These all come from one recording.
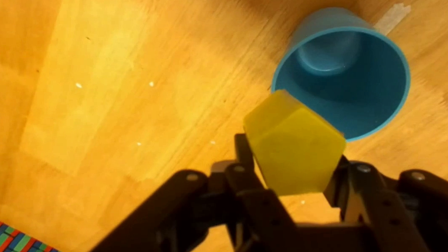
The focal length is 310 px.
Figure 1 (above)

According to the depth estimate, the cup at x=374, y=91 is 199 mm from the camera.
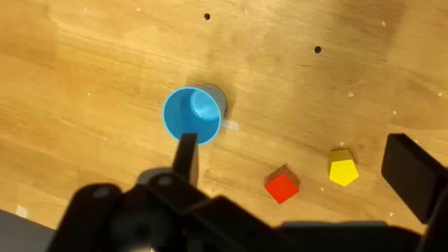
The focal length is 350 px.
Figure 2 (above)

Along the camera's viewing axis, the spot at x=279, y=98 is 488 mm out.
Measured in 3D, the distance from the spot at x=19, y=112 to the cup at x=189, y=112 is 315 mm.
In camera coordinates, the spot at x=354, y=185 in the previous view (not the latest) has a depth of 114 mm.
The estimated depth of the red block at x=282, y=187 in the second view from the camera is 496 mm.
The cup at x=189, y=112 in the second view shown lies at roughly 504 mm from the camera.
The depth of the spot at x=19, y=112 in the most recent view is 604 mm.
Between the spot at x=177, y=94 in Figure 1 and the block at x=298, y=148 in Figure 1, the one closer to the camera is the block at x=298, y=148 in Figure 1.
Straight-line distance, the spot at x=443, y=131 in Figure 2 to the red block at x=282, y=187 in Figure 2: 226 mm.
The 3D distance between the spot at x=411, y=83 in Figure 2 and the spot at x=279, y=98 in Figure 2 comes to 170 mm.
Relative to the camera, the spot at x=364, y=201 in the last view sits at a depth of 502 mm.
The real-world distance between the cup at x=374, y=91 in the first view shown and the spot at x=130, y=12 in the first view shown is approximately 201 mm.
